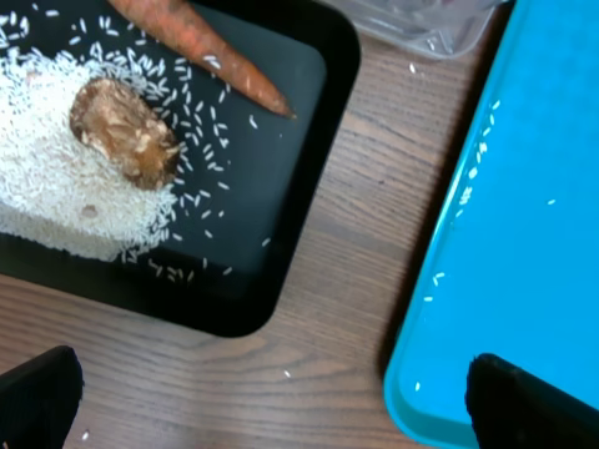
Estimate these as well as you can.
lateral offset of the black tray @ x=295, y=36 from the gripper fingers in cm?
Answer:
right by 1.2 centimeters
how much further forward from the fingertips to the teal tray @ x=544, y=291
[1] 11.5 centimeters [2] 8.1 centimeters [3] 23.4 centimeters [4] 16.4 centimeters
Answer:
4
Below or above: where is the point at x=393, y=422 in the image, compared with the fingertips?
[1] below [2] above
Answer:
1
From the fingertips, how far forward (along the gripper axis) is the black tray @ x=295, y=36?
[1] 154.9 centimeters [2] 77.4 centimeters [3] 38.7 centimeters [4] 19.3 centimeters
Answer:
4
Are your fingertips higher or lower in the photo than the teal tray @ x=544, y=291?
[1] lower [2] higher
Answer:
1
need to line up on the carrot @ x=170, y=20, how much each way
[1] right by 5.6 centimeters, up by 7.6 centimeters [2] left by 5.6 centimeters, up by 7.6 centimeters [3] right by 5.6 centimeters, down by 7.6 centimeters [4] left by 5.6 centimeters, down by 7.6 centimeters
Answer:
2
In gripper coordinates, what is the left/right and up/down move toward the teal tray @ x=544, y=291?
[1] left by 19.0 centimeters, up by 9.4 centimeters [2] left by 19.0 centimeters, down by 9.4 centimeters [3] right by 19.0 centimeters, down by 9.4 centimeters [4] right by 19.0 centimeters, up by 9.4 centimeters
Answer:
3
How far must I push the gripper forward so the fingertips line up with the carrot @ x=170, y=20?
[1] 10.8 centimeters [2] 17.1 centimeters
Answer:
2
